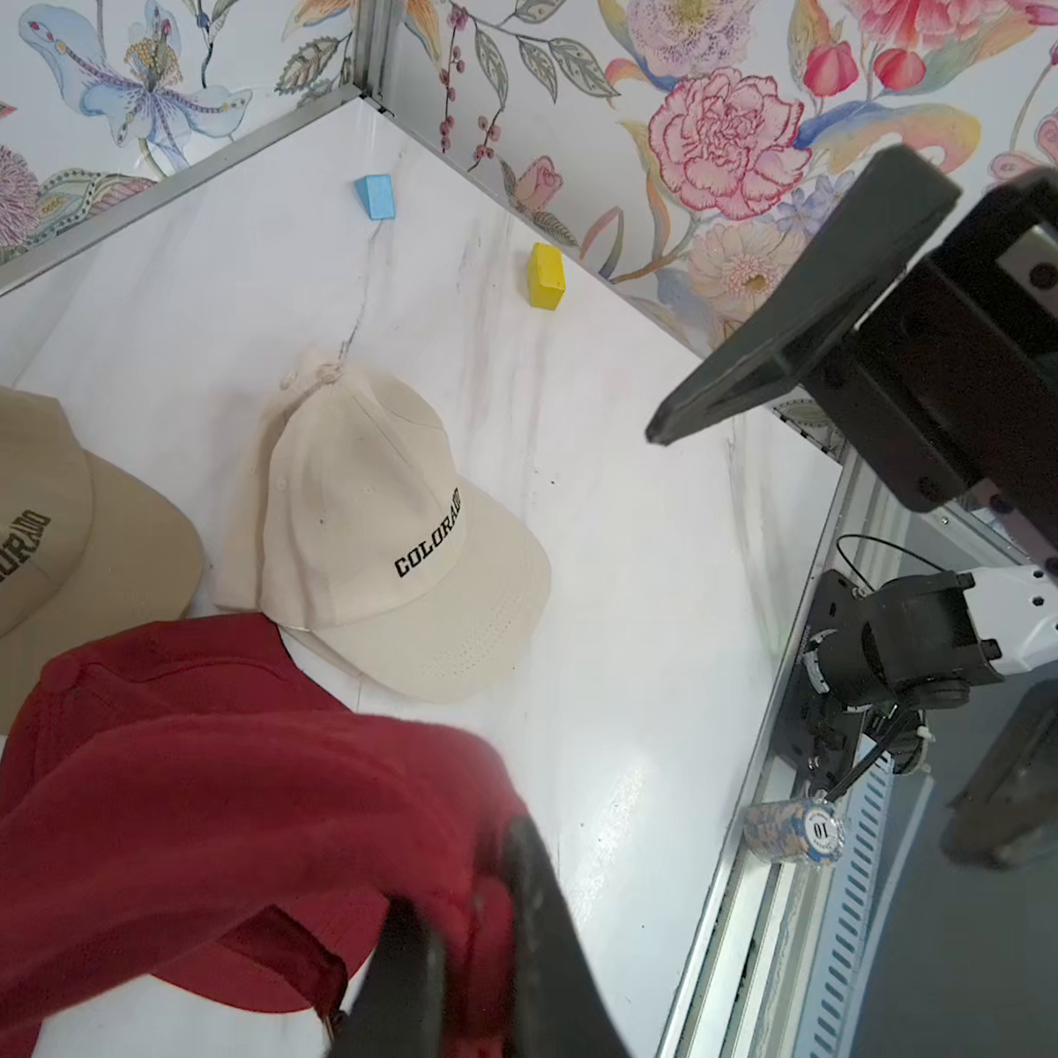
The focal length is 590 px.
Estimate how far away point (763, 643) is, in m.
0.550
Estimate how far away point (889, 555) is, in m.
0.646
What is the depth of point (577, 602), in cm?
51.0
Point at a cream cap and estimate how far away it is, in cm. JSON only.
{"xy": [377, 550], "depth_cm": 38.9}
